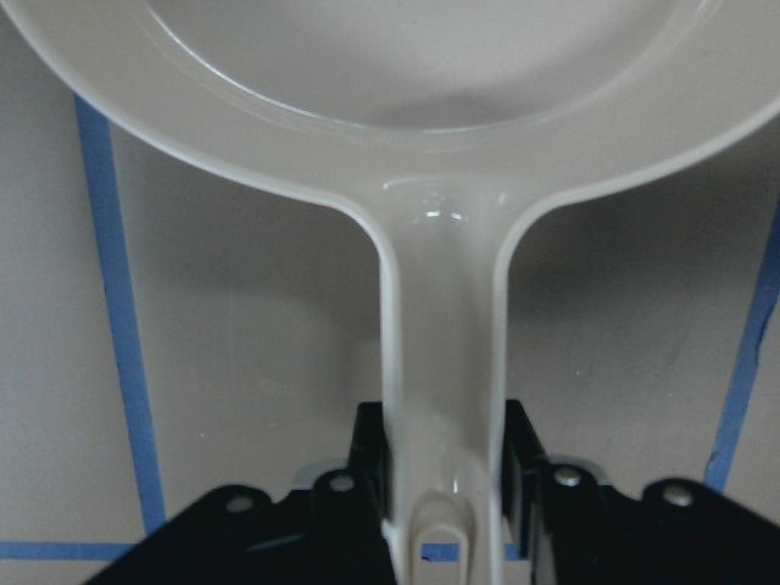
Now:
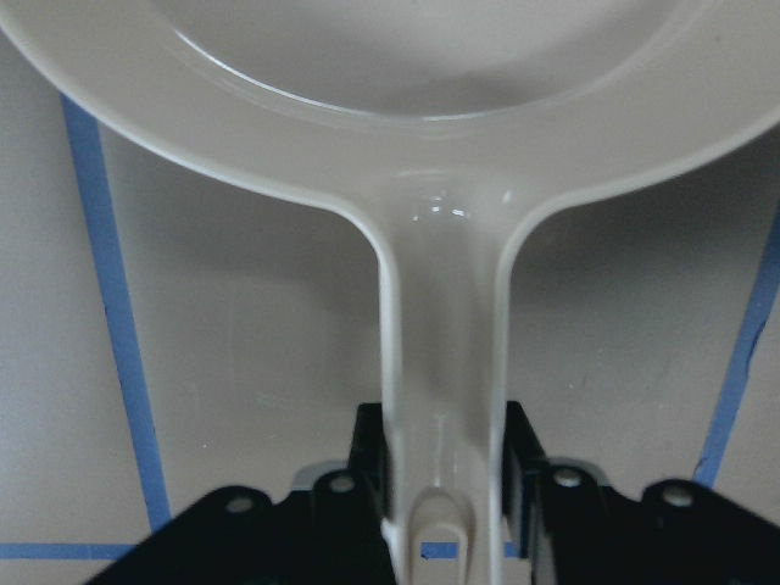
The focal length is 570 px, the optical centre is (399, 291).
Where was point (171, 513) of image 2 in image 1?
[167, 512]
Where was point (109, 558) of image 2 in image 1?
[101, 559]
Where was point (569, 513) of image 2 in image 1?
on the gripper
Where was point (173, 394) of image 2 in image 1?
[171, 382]
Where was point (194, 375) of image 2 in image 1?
[193, 362]
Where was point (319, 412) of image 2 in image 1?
[320, 402]
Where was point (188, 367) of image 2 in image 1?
[186, 353]
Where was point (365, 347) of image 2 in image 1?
[366, 333]
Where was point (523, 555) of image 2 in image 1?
on the gripper
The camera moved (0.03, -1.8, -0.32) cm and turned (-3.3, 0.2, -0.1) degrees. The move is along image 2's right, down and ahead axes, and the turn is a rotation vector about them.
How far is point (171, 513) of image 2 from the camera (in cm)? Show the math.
Match in image 1: (167, 512)
Lens distortion: small
With the camera's turn undone = (167, 512) rotated by (3.3, -0.2, 0.1) degrees = (169, 475)
Shift in y = 475 - 513 = -38 px
Pixels from centre = 475 - 291 = 184 px
Depth = (focal length * move down - pixels from centre * move ahead) / shift = (570 * (-1.8) - 184 * (-0.32)) / (-38) = (-1026 - (-58.88)) / (-38) = -967.12 / (-38) = 25.5 cm
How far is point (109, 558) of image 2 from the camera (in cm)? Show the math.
Match in image 1: (101, 559)
Lens distortion: small
With the camera's turn undone = (101, 559) rotated by (3.3, -0.2, 0.1) degrees = (105, 520)
Shift in y = 520 - 558 = -38 px
Pixels from centre = 520 - 291 = 229 px
Depth = (focal length * move down - pixels from centre * move ahead) / shift = (570 * (-1.8) - 229 * (-0.32)) / (-38) = (-1026 - (-73.28)) / (-38) = -952.72 / (-38) = 25.1 cm
